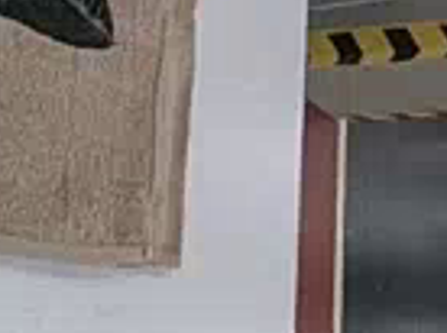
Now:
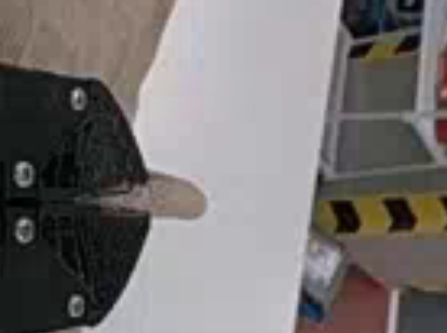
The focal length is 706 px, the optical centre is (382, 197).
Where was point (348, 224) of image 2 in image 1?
hidden
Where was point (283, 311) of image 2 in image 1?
[291, 161]
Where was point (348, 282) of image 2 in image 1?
hidden
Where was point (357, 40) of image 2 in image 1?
out of view
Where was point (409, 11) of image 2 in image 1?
out of view
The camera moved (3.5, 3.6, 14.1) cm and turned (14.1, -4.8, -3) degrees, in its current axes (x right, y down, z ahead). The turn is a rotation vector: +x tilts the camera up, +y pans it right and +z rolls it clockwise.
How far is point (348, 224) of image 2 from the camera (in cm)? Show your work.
Same point in image 1: hidden, so can't triangulate
Depth: about 232.5 cm
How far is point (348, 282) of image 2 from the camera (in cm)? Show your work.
Same point in image 1: hidden, so can't triangulate
Depth: about 270.8 cm
